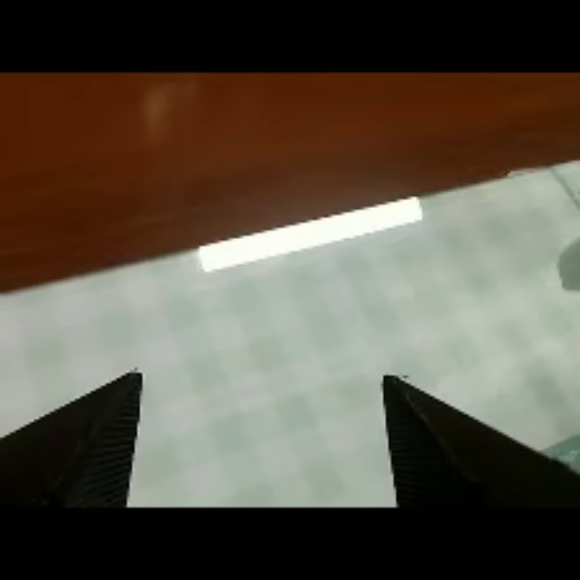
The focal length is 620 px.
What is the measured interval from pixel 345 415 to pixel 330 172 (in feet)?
1.14

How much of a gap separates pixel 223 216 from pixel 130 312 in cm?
18.3

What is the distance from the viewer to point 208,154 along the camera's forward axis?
78.6cm

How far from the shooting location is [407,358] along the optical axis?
2.469 feet

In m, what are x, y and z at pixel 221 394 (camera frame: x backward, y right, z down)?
(-0.686, -0.054, 0.105)

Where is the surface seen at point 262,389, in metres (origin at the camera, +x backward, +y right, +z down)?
(-0.698, -0.008, 0.101)

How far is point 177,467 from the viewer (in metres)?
0.64

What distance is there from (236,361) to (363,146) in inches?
14.75

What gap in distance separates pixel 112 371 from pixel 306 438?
0.22 m

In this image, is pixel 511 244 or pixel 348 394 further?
pixel 511 244

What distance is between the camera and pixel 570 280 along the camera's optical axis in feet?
2.84

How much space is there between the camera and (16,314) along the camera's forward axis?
0.69m

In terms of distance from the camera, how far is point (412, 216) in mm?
874

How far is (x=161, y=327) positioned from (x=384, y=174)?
0.40 metres

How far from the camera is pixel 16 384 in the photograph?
65.0 cm

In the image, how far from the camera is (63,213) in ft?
2.44

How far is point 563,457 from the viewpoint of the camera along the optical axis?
2.385 ft

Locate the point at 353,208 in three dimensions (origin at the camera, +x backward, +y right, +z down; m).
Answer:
(-0.862, 0.115, -0.127)

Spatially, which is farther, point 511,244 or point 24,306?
point 511,244

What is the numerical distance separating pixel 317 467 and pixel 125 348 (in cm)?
24.8
